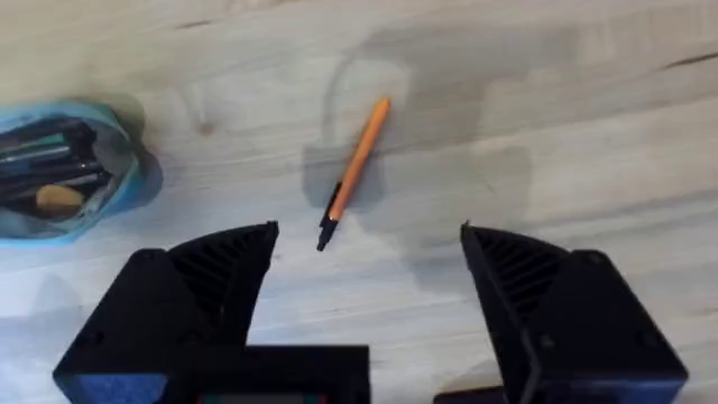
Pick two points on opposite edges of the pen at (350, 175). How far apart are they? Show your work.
Actual span ≈ 14.5 cm
Endpoints: (316, 250), (386, 99)
Apparent span = √((386 − 316)² + (250 − 99)²) = 166 px
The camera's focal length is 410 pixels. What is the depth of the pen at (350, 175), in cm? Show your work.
Depth = focal length × actual span / apparent span = 410 × 14.5 / 166 = 35.8 cm
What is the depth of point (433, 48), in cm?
33.3
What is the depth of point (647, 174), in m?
0.348
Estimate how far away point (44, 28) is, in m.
0.338
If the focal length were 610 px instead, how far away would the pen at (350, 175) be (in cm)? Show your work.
Depth = focal length × actual span / apparent span = 610 × 14.5 / 166 = 53.3 cm
